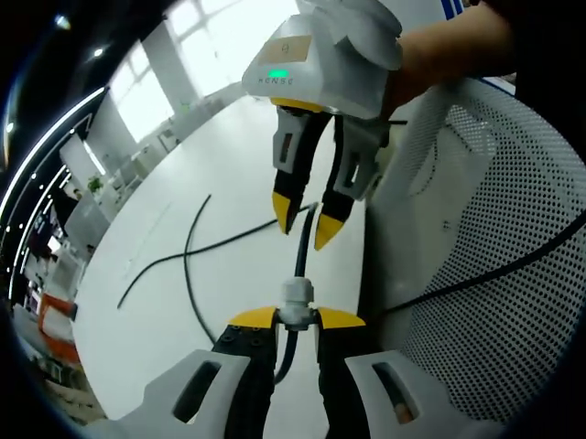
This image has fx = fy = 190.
Do you see a tape measure anywhere? no
Locate a tan label and estimate the distance from the camera (cm). (291, 57), 6.0 cm
Please determine how far apart the spot at (160, 317) and the spot at (173, 113) are. around 316.9 cm
